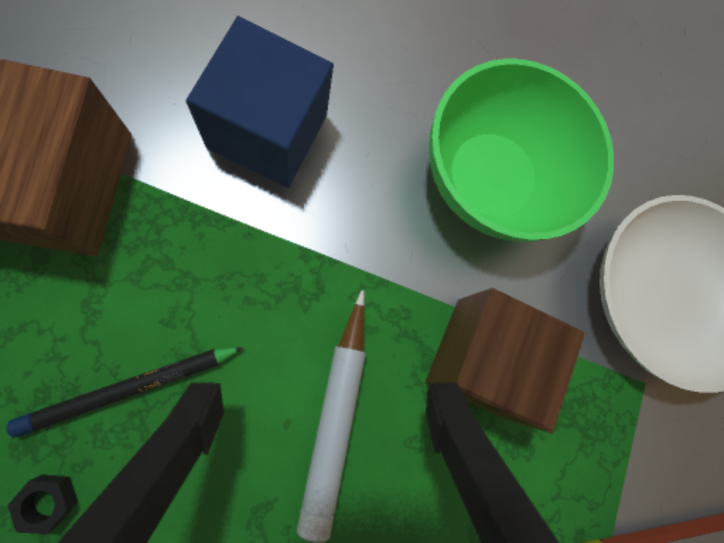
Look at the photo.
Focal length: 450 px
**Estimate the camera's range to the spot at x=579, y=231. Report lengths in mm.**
250 mm or so.

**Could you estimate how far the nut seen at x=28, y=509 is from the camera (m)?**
Maybe 0.186 m.

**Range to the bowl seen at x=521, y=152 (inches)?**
I'd say 9.8 in.

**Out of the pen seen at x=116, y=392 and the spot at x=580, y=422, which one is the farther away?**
The spot at x=580, y=422 sits farther back.

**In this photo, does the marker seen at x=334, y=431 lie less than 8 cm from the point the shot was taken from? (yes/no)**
No

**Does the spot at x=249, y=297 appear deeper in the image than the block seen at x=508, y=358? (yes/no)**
Yes

